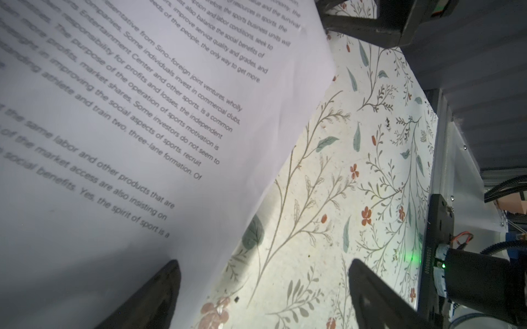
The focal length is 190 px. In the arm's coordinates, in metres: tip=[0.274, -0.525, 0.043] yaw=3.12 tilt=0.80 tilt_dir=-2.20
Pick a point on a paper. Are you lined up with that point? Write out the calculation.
Paper: at (160, 99)
Spot straight below the gripper: (240, 256)
Gap right in the picture ≈ -0.051 m
Gap up in the picture ≈ 0.085 m
Picture right, in the arm's axes = (cos(yaw), sin(yaw)) = (cos(3.12), sin(3.12)) = (-1.000, 0.022)
Picture up, in the arm's axes = (-sin(yaw), cos(yaw)) = (-0.022, -1.000)
Move = gap right * picture right + gap up * picture up = -0.051 * (-1.000, 0.022) + 0.085 * (-0.022, -1.000) = (0.049, -0.086) m
Goal = tip + move = (0.274, -0.525) + (0.049, -0.086) = (0.323, -0.611) m
Length of the move = sqrt(0.049^2 + (-0.086)^2) = 0.099 m
Lined up (within 0.02 m)? 0.099 >= 0.02, so no
